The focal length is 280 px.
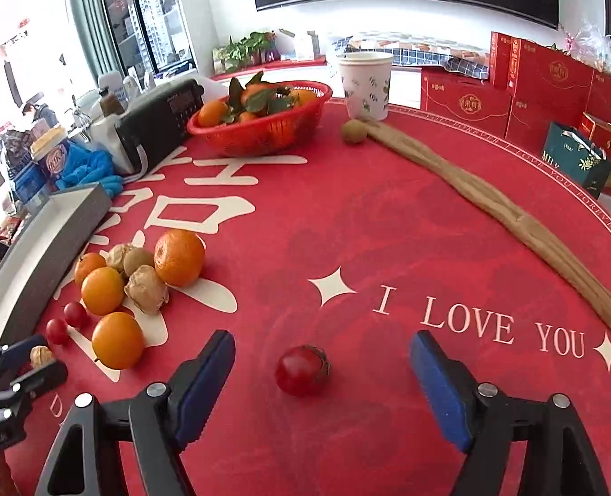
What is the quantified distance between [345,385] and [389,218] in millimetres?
119

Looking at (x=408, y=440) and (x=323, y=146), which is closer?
(x=408, y=440)

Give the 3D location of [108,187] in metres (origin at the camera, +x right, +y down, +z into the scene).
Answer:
(-0.260, -0.082, 0.293)

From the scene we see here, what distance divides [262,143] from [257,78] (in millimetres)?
81

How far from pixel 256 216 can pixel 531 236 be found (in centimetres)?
20.8

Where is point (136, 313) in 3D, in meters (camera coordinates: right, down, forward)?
(-0.121, 0.045, 0.168)

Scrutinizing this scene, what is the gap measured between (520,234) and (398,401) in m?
0.14

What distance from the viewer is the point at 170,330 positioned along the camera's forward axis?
0.15m

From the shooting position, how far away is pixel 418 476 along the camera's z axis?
81 mm

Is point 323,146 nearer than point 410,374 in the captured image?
No

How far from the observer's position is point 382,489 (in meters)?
0.08

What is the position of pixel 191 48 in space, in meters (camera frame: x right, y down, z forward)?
(-0.828, -1.414, 1.471)

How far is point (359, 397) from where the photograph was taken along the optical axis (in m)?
0.11

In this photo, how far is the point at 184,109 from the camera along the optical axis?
355 mm

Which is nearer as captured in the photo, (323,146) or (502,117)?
(323,146)

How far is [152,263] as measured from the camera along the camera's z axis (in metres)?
0.18

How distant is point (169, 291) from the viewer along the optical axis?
0.579ft

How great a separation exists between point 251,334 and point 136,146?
29.9 cm

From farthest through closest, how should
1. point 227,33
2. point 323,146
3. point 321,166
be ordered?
point 227,33, point 323,146, point 321,166

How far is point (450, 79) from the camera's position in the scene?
3.160ft

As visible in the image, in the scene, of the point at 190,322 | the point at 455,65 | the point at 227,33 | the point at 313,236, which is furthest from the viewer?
the point at 227,33

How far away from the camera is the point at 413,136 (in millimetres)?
275

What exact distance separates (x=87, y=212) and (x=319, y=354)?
0.29 metres
